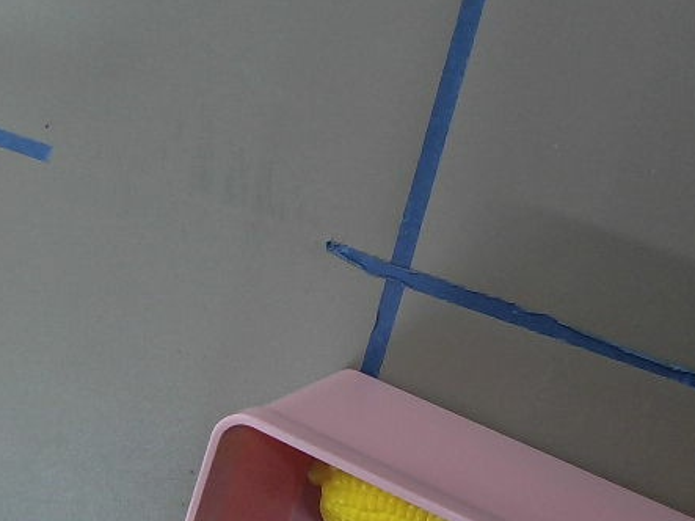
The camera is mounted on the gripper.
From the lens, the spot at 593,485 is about 30.7cm away.
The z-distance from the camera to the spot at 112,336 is 40.8cm.
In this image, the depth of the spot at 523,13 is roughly 30.9cm.
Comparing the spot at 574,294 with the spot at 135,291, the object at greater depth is the spot at 135,291.
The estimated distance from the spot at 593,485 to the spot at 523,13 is 20.5cm.
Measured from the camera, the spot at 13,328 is 43.2cm away.
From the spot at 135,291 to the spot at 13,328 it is 8.9cm.
